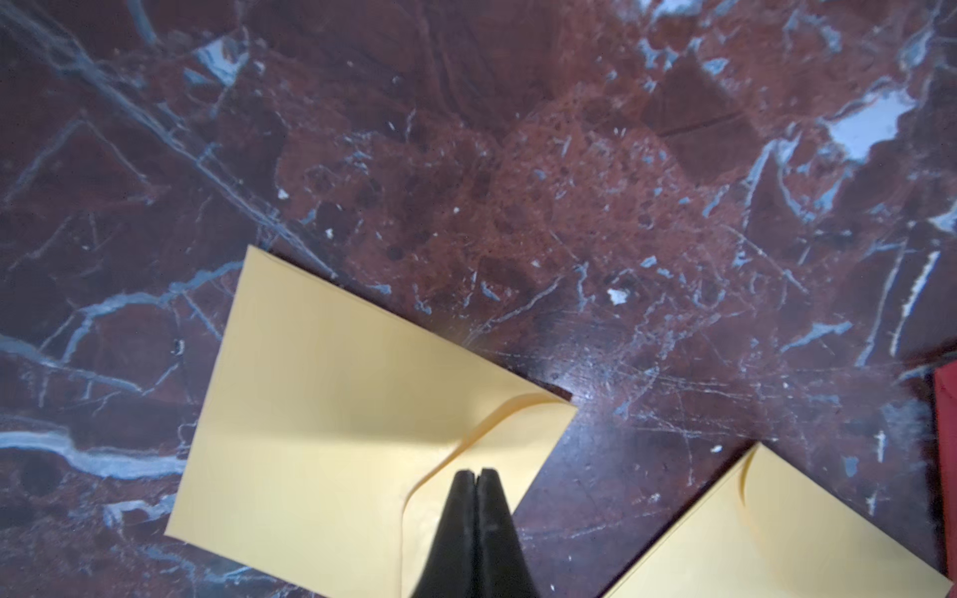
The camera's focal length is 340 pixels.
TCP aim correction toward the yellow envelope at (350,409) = 4 cm left, 1 cm up
